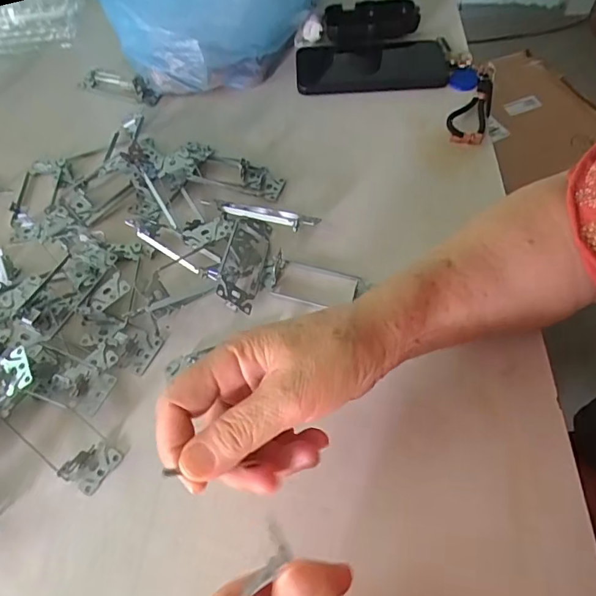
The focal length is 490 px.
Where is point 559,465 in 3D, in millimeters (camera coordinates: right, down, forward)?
(177, 113, 328)

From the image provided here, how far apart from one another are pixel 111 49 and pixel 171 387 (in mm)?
538

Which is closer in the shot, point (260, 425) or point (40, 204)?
point (260, 425)

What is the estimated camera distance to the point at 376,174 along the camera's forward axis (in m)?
0.489

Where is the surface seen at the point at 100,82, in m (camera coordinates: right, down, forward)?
(-0.228, -0.248, 0.558)

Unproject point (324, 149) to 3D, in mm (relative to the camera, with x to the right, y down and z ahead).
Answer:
(28, -154, 505)

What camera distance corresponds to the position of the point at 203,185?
461 millimetres

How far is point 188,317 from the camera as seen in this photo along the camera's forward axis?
39.6cm

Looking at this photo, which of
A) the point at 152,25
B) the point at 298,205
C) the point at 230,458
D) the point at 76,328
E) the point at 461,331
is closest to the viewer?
the point at 230,458

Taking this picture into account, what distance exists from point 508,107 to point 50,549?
110.7 centimetres

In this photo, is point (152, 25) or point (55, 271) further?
point (152, 25)

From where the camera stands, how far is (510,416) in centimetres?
34.3

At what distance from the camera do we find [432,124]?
515mm

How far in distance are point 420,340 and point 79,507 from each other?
0.819 feet

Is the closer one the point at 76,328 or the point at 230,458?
the point at 230,458

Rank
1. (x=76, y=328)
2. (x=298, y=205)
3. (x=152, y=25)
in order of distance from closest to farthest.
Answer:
1. (x=76, y=328)
2. (x=298, y=205)
3. (x=152, y=25)

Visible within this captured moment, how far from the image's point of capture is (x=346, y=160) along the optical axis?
49.8 centimetres

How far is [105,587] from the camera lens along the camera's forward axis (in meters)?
0.301

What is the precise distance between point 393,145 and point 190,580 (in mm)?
417

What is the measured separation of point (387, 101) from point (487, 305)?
30.6cm

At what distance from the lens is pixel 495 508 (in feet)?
1.045

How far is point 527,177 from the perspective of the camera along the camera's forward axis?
114.0cm

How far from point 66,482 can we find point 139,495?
2.10 inches
